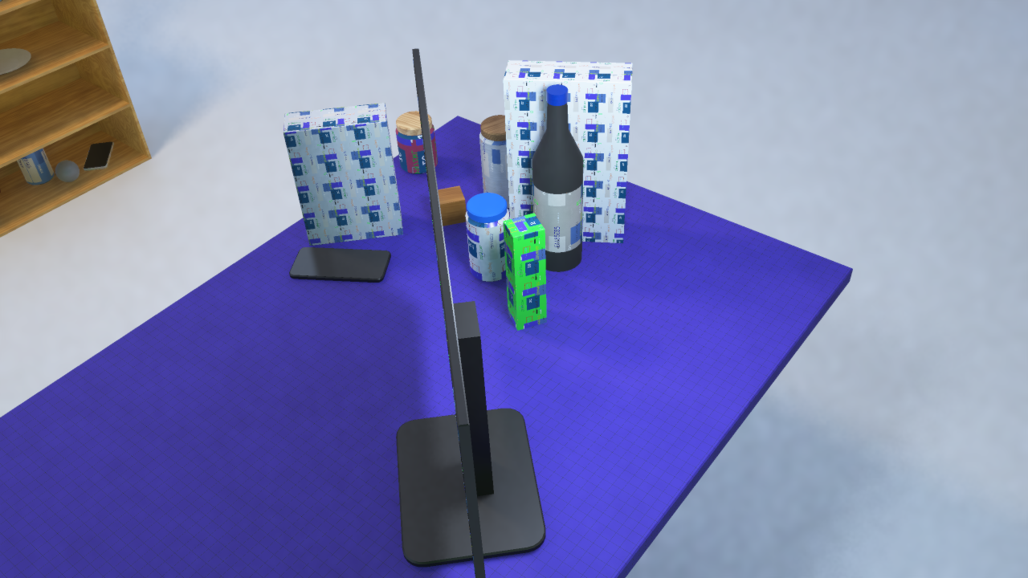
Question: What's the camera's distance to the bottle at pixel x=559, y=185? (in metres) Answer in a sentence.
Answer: It's 1.34 m away.

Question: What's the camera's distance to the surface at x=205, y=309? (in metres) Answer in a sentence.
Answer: It's 1.41 m away.

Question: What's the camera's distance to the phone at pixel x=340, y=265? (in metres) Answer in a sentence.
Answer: It's 1.47 m away.

